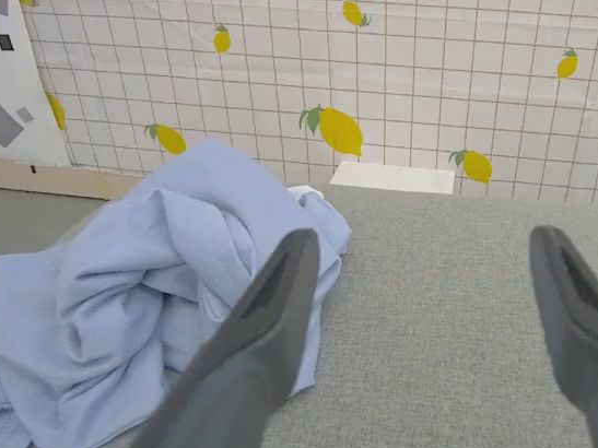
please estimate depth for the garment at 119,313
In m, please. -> 0.279 m
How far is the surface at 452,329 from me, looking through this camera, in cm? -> 30.4 cm
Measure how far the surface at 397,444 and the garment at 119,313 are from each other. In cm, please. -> 14.7 cm
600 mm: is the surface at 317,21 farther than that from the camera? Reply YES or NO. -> YES
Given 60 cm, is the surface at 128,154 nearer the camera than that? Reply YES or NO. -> NO
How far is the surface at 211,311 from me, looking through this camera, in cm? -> 27.7 cm
